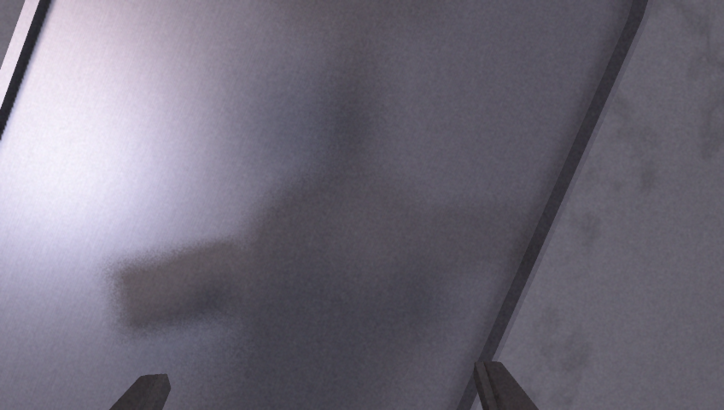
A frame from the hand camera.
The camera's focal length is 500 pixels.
Out of the point at 411,149 and the point at 148,1, which one is the farther away?
the point at 411,149
Between the point at 17,365 and the point at 530,256, which is at greater depth?
the point at 530,256
What depth does the camera see the point at 349,302 at? Measure in mm.
around 214 mm
How far would I have to move to get from the point at 530,256 to the tray at 287,193 in a straight line? Measure in mm.
around 121 mm
Could you estimate how much farther the point at 594,97 is from the camera than the point at 192,277? Measure in mm.
around 46 mm
From the camera, how far is the tray at 287,193? Measure in mm.
around 195 mm
How far is the point at 148,1 located from the point at 594,97? Measure in mm.
around 195 mm
